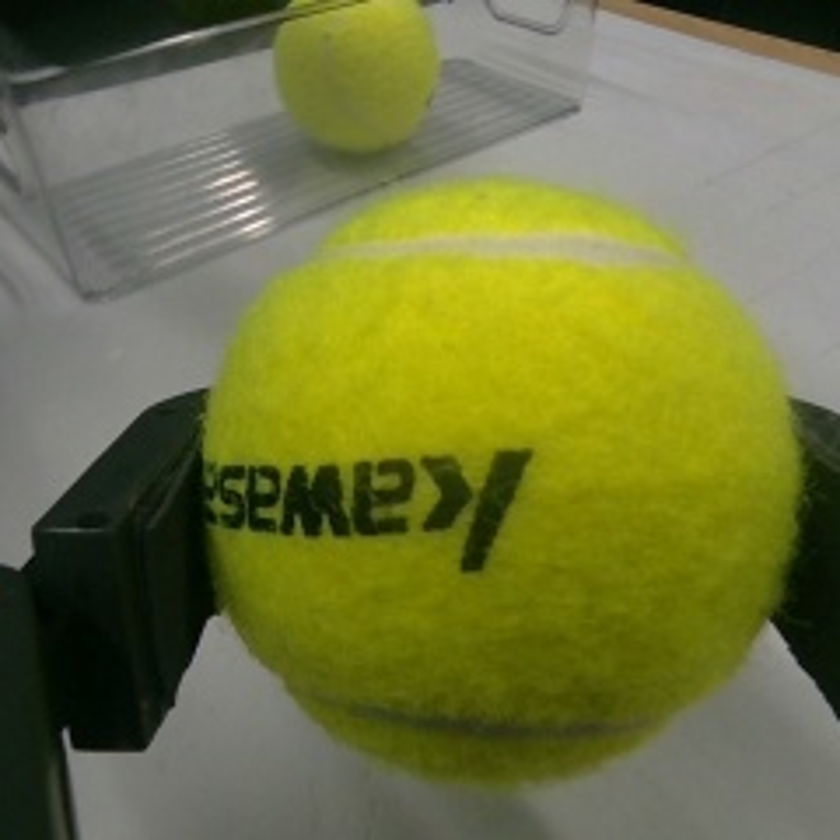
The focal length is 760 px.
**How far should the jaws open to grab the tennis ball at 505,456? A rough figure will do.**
2 inches

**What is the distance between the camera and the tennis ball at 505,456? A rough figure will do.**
2 inches

